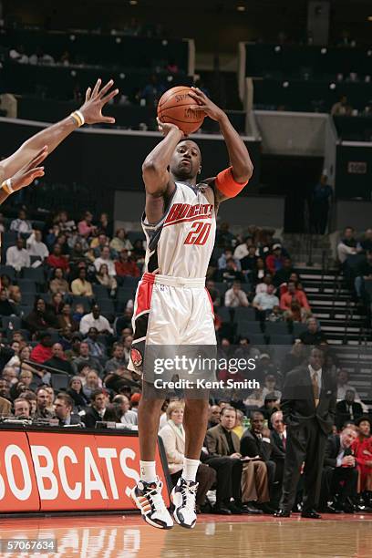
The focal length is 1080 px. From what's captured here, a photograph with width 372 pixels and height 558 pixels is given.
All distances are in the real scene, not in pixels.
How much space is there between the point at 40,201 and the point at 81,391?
11.7 m

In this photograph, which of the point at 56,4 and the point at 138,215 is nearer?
the point at 138,215

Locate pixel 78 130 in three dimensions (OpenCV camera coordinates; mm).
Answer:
(-2848, -3938, 28594)

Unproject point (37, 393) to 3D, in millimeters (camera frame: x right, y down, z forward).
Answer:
(-1884, 1455, 13680)

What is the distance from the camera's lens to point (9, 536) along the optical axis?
374 inches

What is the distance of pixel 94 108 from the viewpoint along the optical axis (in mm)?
6793

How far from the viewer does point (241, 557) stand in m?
8.47

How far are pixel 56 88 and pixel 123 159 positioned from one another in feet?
8.98

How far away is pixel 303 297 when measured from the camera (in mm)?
22500

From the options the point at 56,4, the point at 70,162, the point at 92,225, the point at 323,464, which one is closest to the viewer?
the point at 323,464

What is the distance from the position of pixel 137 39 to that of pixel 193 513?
86.3 feet

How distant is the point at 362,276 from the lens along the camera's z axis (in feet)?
79.8

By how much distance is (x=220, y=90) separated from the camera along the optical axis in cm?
3212

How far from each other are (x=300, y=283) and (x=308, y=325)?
2643 mm

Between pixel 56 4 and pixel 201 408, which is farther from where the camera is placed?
pixel 56 4

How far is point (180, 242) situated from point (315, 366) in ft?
26.8

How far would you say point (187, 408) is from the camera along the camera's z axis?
6.88 meters

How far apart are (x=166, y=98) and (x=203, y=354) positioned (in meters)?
1.63

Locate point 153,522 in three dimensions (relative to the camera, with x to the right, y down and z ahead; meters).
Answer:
(-0.20, 1.53, 6.75)

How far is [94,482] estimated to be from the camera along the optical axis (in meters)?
12.4

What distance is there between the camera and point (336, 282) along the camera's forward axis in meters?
26.1

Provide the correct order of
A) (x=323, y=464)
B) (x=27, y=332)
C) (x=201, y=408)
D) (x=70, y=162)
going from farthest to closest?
1. (x=70, y=162)
2. (x=27, y=332)
3. (x=323, y=464)
4. (x=201, y=408)

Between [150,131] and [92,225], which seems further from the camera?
[150,131]
